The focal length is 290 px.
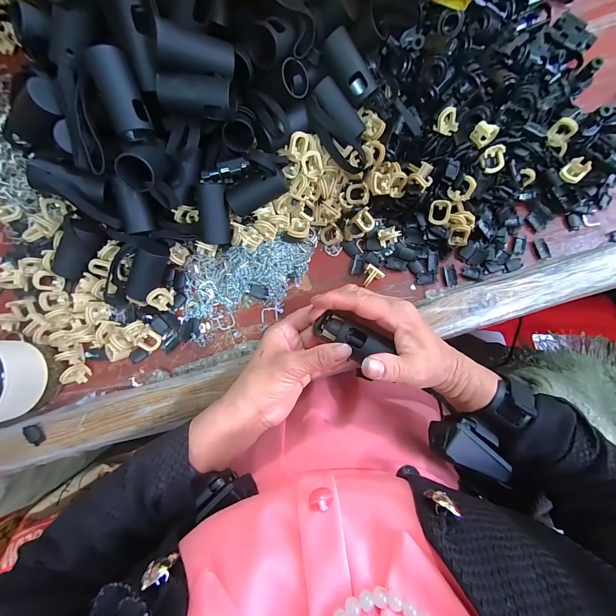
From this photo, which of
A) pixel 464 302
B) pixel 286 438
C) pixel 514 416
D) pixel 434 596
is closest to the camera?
pixel 434 596

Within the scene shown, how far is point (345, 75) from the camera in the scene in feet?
0.888

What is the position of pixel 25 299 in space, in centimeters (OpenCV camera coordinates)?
(-32.1, -1.0, 32.6)

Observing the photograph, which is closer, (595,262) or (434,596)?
(434,596)

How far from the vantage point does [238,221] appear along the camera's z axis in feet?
1.091

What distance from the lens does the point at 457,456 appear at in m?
0.238

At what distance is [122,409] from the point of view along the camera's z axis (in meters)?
0.305

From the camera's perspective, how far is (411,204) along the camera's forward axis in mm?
313

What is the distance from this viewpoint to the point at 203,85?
9.04 inches

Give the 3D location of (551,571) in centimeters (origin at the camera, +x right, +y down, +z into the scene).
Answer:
(12.8, 13.9, 15.3)

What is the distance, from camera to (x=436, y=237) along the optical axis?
0.320 metres

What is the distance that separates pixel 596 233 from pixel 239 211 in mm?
411

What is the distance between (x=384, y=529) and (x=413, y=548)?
1.6 cm

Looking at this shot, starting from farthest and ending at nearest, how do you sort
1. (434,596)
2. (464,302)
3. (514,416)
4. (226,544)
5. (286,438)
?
(464,302) → (286,438) → (514,416) → (226,544) → (434,596)

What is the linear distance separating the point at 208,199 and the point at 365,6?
243 millimetres

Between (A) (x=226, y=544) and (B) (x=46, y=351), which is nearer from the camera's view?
(A) (x=226, y=544)

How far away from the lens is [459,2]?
28.8cm

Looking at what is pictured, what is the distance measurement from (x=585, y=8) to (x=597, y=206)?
0.908ft

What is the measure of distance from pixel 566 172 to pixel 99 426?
1.903ft

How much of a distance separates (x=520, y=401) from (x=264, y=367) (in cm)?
20.8

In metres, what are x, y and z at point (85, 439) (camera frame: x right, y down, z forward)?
(-0.233, 0.137, 0.303)

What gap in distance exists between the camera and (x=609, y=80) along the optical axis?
1.181 feet
